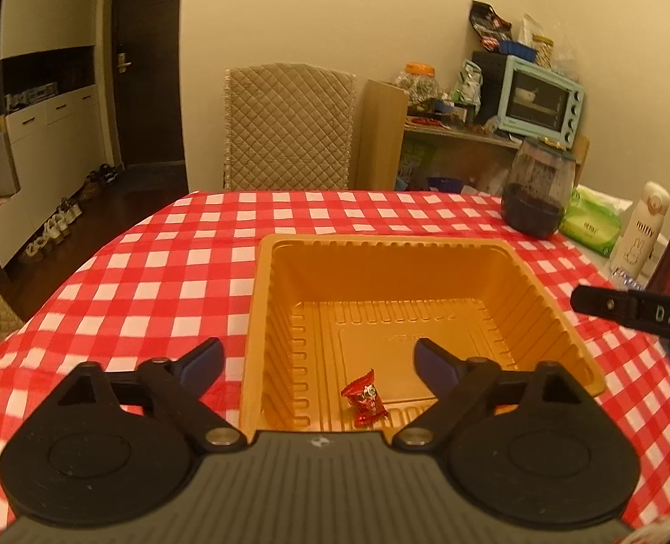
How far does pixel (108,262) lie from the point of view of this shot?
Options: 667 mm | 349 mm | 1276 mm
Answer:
349 mm
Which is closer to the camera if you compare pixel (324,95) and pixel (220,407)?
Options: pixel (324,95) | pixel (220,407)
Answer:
pixel (220,407)
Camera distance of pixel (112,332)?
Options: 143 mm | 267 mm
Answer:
267 mm
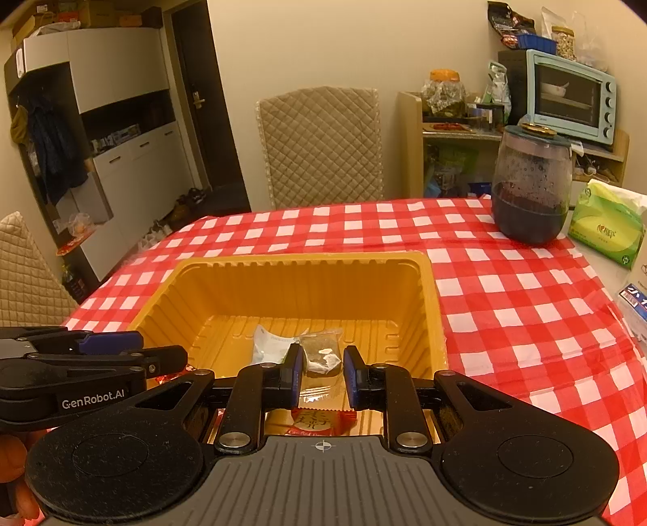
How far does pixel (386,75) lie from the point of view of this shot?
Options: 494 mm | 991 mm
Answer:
991 mm
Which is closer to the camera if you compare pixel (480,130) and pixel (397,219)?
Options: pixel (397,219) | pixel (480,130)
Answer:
pixel (397,219)
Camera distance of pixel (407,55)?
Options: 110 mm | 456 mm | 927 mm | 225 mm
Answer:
927 mm
